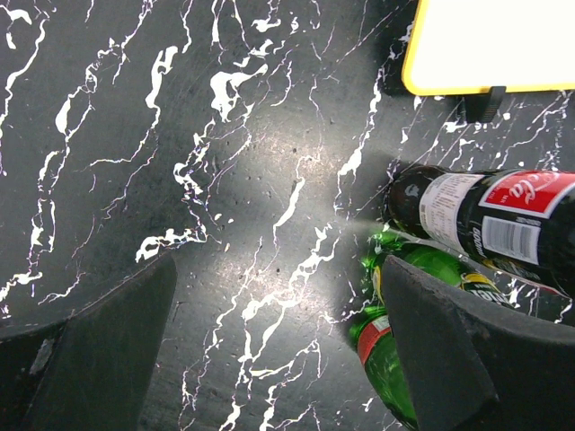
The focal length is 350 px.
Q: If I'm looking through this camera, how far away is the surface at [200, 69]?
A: That's 11.2 in.
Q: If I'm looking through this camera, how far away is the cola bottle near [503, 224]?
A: That's 7.0 in.
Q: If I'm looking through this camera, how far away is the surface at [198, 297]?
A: That's 12.4 in.
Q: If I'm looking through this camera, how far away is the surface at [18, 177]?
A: That's 11.0 in.
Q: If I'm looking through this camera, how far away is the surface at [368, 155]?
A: That's 12.4 in.
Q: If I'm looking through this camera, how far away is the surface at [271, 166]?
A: That's 12.0 in.
